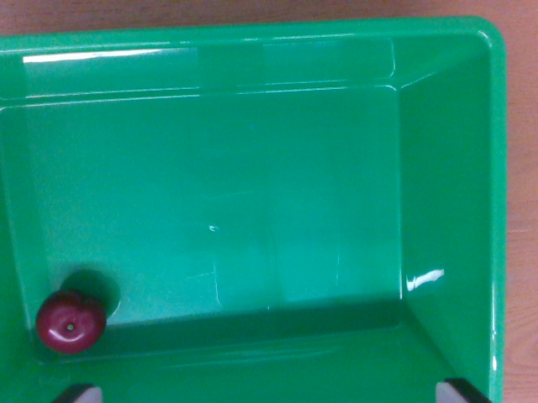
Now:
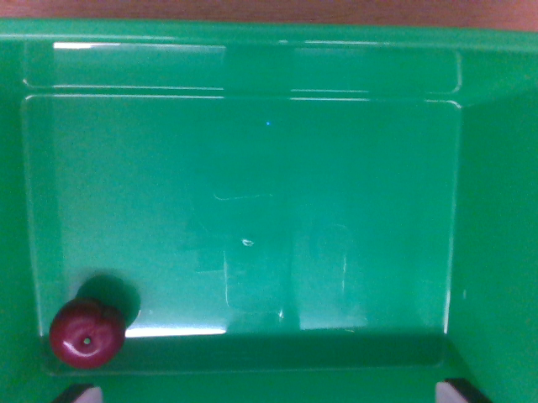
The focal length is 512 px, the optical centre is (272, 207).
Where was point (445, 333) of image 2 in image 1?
[400, 298]
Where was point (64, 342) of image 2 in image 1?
[49, 329]
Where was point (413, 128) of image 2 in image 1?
[356, 112]
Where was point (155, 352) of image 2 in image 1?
[137, 335]
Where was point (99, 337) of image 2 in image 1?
[81, 322]
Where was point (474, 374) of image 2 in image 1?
[427, 331]
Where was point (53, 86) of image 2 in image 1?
[25, 97]
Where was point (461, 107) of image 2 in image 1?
[397, 90]
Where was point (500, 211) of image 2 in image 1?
[434, 180]
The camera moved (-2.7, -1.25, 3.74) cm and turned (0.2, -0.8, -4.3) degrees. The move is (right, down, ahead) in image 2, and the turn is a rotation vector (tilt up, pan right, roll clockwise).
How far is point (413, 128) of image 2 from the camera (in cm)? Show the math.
In image 1: (356, 112)
Lens distortion: small
Corrected for the turn = (356, 112) rotated by (-0.2, 0.8, 4.3) degrees = (370, 120)
Parallax in x = 370 - 413 = -43 px
Pixels from centre = 370 - 272 = 98 px
Depth = (focal length × move right - pixels from centre × move ahead) / parallax = (512 × (-2.7) - 98 × 3.74) / (-43) = (-1382.4 - 366.52) / (-43) = -1748.92 / (-43) = 40.7 cm
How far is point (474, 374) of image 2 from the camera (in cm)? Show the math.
In image 1: (427, 331)
Lens distortion: small
Corrected for the turn = (427, 331) rotated by (-0.2, 0.8, 4.3) degrees = (425, 345)
Parallax in x = 425 - 474 = -49 px
Pixels from centre = 425 - 272 = 153 px
Depth = (focal length × move right - pixels from centre × move ahead) / parallax = (512 × (-2.7) - 153 × 3.74) / (-49) = (-1382.4 - 572.22) / (-49) = -1954.62 / (-49) = 39.9 cm
